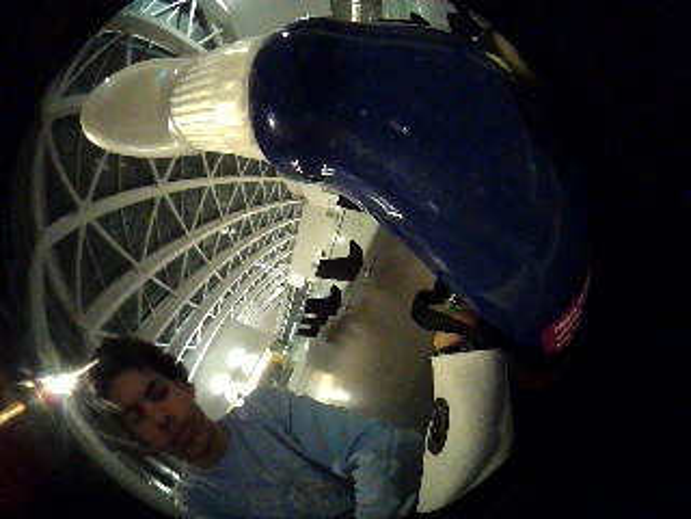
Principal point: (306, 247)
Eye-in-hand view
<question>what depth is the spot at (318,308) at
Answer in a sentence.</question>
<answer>I'd say 4.06 meters.</answer>
